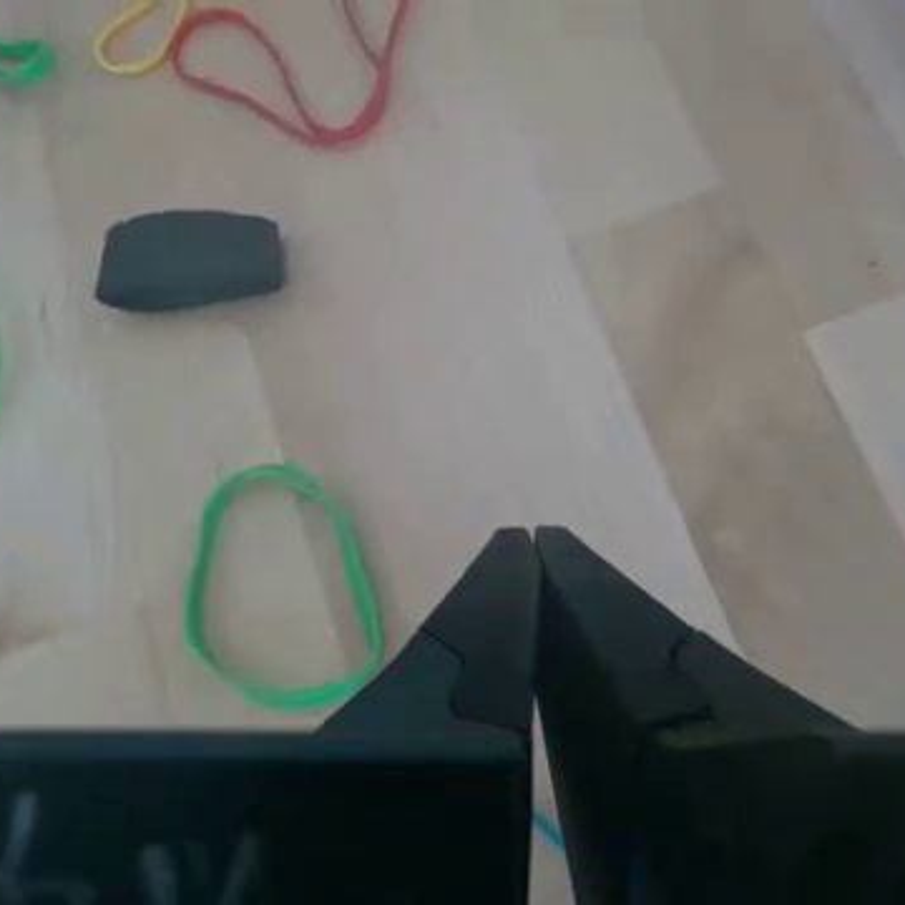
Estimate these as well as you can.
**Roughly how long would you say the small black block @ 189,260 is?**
around 51 millimetres

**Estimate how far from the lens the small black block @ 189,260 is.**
around 224 millimetres

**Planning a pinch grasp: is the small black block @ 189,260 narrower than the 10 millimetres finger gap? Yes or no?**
no

